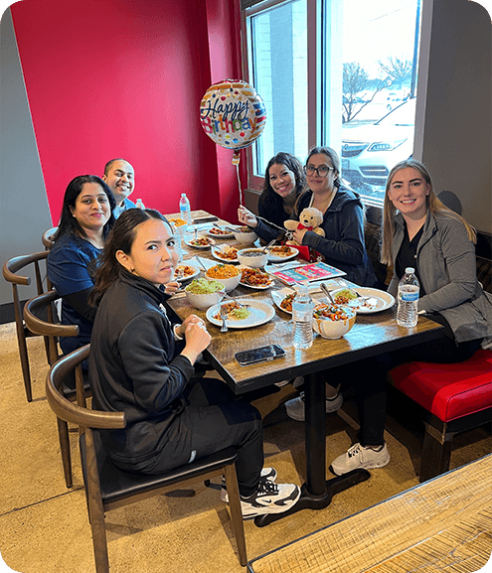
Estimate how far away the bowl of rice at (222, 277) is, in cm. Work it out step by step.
Edges: (212, 266), (238, 285)
True span ≈ 14.5 cm
Span in pixels = √((238 - 212)² + (285 - 266)²) = 32 px
Focal length ≈ 440 px
Distance from the camera = focal length × true span / span in pixels = 440 × 14.5 / 32 = 199.4 cm
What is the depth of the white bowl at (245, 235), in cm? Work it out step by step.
Edges: (235, 229), (254, 242)
True span ≈ 14.4 cm
Span in pixels = √((254 - 235)² + (242 - 229)²) = 23 px
Distance from the camera = focal length × true span / span in pixels = 440 × 14.4 / 23 = 275.5 cm
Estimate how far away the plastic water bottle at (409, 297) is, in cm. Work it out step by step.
Edges: (410, 267), (406, 328)
True span ≈ 21.6 cm
Span in pixels = √((410 - 406)² + (328 - 267)²) = 61 px
Distance from the camera = focal length × true span / span in pixels = 440 × 21.6 / 61 = 155.8 cm
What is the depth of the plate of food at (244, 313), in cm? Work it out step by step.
Edges: (205, 313), (275, 313)
True span ≈ 26.7 cm
Span in pixels = 275 - 205 = 70 px
Distance from the camera = focal length × true span / span in pixels = 440 × 26.7 / 70 = 167.8 cm
